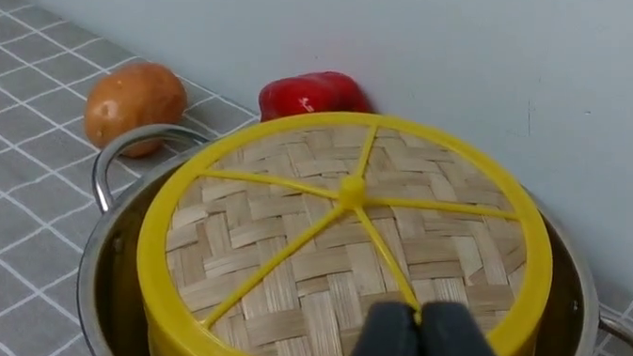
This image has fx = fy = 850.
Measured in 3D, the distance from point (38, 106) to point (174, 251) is 35.2 centimetres.
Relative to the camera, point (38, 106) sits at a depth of 74.9 centimetres.
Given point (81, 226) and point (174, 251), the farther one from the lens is point (81, 226).
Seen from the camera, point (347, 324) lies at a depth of 41.9 centimetres.
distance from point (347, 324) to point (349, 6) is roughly 29.2 centimetres
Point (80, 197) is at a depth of 64.2 centimetres.
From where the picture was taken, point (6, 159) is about 68.0 centimetres away.
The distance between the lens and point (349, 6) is 63.1 centimetres.
